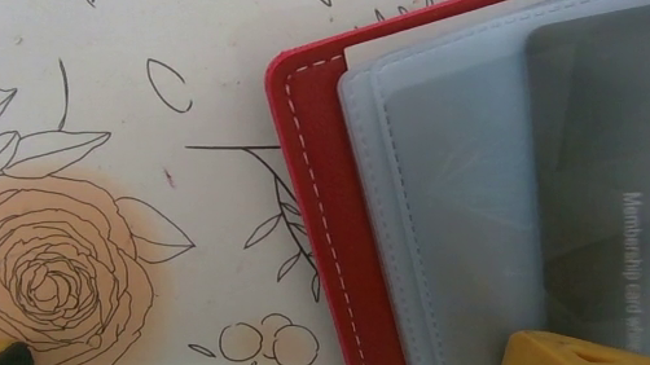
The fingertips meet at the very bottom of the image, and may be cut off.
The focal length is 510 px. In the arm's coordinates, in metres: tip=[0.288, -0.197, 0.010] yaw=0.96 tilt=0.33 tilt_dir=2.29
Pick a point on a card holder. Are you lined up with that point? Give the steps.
Card holder: at (437, 115)
Where the gripper would land: (263, 349)
Offset right in the picture ≈ 0.028 m
Offset up in the picture ≈ 0.044 m
Picture right, in the arm's axes = (cos(yaw), sin(yaw)) = (cos(0.96), sin(0.96)) = (0.574, 0.819)
Picture up, in the arm's axes = (-sin(yaw), cos(yaw)) = (-0.819, 0.574)
Move = offset right · picture right + offset up · picture up = 0.028 · (0.574, 0.819) + 0.044 · (-0.819, 0.574) = (-0.020, 0.048) m
Target = tip + move = (0.288, -0.197) + (-0.020, 0.048) = (0.268, -0.149) m
Length of the move = √((-0.020)² + 0.048²) = 0.052 m
Lined up (within 0.02 m)? 0.052 ≥ 0.02, so no
